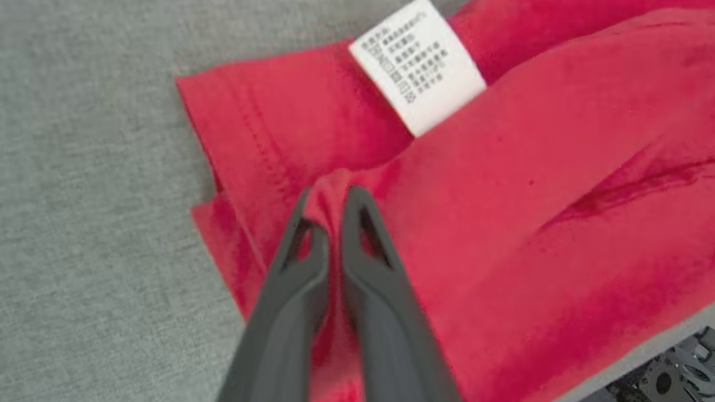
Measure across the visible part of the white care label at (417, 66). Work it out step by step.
Actual span ≈ 3.1 cm
Opposite edges: (381, 93), (458, 37)
Span in pixels = sqrt((458 - 381)^2 + (93 - 37)^2) = 95 px
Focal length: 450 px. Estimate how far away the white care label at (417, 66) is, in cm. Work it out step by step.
Distance = focal length * actual span / span in pixels = 450 * 3.1 / 95 = 14.7 cm
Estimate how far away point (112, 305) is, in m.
0.13
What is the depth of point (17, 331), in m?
0.12
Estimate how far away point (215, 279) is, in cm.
13.6
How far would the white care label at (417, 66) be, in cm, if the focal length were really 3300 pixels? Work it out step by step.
Distance = focal length * actual span / span in pixels = 3300 * 3.1 / 95 = 107.7 cm
